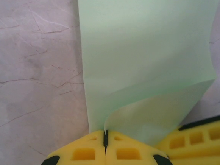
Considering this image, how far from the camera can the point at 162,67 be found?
0.329 ft

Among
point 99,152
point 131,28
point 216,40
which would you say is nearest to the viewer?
point 99,152

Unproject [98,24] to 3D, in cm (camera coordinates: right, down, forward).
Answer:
(-0.7, -3.2, 8.3)

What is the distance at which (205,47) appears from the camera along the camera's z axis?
4.42 inches

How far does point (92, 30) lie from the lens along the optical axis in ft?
0.270

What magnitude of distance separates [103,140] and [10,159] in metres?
0.053

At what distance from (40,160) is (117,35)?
85 millimetres

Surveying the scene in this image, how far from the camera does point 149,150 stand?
67 millimetres

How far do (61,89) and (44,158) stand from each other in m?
0.042

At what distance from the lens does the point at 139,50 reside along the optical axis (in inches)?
3.67

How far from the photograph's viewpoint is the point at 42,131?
0.082 metres

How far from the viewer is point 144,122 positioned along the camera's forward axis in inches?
3.92

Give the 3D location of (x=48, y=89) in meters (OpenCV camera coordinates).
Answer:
(-0.033, 0.004, 0.080)

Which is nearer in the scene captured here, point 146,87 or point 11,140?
point 11,140

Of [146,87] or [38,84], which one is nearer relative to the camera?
[38,84]

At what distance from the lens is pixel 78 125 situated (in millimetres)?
88

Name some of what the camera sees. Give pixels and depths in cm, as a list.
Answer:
- paper (144,60): 9.5 cm
